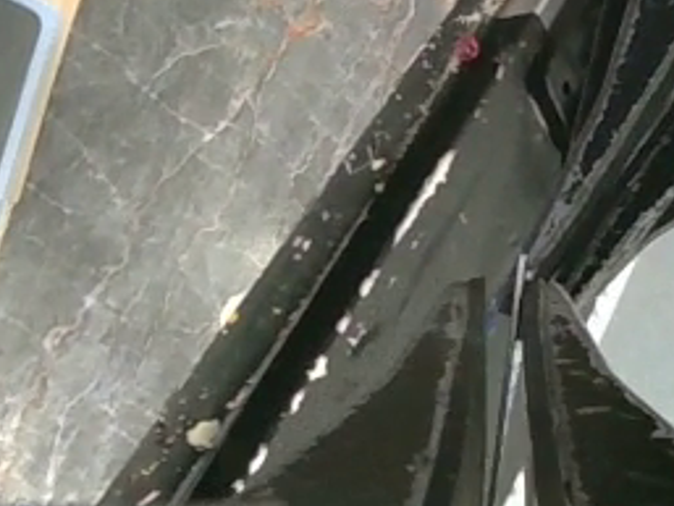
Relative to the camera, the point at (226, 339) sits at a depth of 32.6 cm.
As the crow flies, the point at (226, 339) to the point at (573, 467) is 24.7 cm.
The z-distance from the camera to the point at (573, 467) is 8.3 cm.
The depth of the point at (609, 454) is 8.5 cm.
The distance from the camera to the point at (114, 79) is 29.2 cm.
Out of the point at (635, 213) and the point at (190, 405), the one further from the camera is the point at (190, 405).
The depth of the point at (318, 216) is 35.2 cm.
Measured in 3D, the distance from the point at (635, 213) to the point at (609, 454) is 9.3 cm.
